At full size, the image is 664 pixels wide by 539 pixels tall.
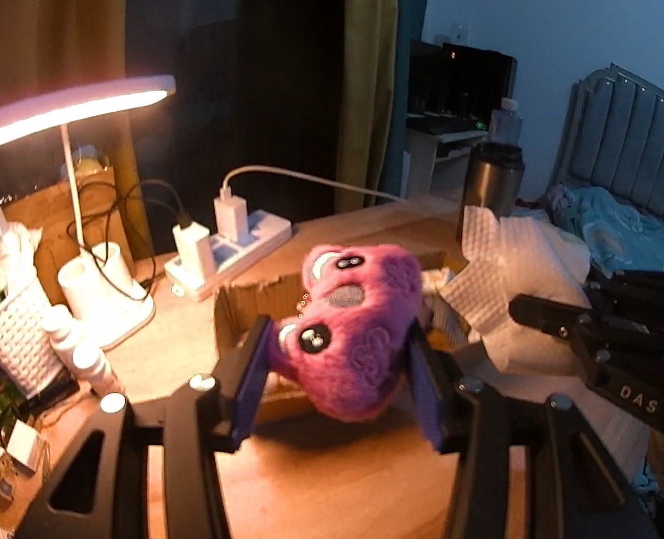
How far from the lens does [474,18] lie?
135.2 cm

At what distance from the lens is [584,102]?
49.20 inches

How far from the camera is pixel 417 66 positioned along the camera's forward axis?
1.277m

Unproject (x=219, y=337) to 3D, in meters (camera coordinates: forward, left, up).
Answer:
(0.255, 0.097, -0.060)

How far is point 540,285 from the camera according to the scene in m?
0.145

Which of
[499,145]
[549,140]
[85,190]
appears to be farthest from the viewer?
[549,140]

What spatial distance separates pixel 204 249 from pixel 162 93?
0.190m

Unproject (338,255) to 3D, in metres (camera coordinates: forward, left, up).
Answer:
(0.132, -0.003, 0.006)

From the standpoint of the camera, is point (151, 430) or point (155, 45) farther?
point (155, 45)

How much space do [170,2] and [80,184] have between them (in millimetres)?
612

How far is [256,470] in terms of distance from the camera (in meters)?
0.216

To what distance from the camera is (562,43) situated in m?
1.151

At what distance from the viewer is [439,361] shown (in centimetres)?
9.1

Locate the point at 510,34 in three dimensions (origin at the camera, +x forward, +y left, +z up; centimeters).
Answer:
(130.0, -112.9, 144.4)

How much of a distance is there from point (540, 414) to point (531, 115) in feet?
7.104

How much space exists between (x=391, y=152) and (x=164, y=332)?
97.7 centimetres

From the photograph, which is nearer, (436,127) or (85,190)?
(85,190)

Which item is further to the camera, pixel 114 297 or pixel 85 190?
pixel 114 297

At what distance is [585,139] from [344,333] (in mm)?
2199

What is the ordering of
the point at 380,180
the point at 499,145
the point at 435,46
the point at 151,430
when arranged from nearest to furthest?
the point at 151,430
the point at 499,145
the point at 380,180
the point at 435,46

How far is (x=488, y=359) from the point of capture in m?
0.311

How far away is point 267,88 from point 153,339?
0.807 metres

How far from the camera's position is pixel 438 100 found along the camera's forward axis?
1.522 m
